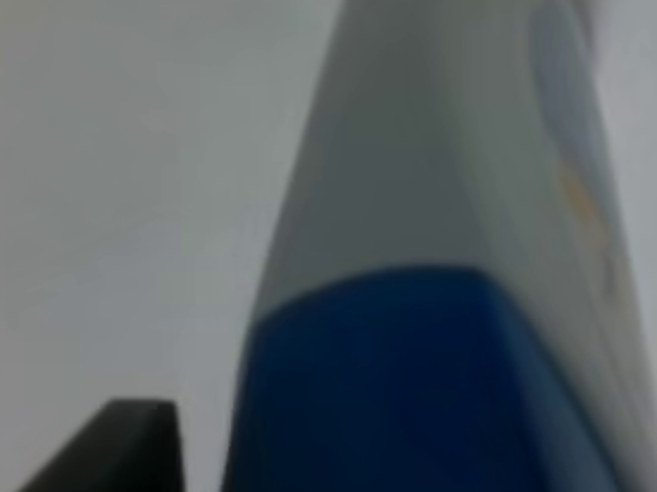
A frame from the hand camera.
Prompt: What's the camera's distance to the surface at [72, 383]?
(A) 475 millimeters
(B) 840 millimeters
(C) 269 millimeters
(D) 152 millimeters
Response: (C) 269 millimeters

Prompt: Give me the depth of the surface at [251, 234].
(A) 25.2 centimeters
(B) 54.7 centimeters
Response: (A) 25.2 centimeters

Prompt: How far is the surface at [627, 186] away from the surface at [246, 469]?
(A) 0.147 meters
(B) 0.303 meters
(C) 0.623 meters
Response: (A) 0.147 meters

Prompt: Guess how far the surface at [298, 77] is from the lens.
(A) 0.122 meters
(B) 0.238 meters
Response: (B) 0.238 meters

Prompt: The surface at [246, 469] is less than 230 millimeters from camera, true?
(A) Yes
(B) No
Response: (A) Yes

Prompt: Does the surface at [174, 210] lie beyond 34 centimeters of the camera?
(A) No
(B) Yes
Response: (A) No

